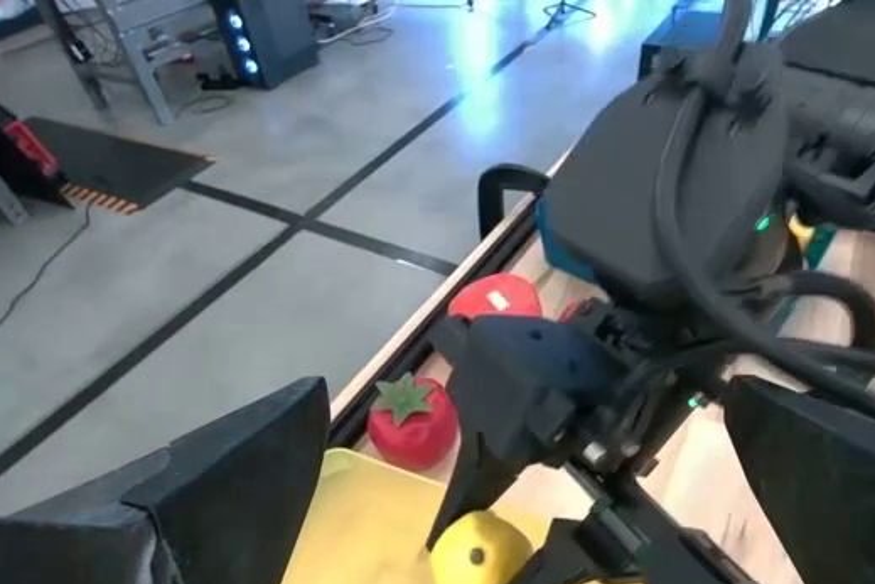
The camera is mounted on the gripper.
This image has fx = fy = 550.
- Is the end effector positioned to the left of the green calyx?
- No
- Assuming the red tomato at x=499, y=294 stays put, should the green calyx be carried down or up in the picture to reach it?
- Up
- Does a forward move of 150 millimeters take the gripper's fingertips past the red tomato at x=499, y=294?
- No
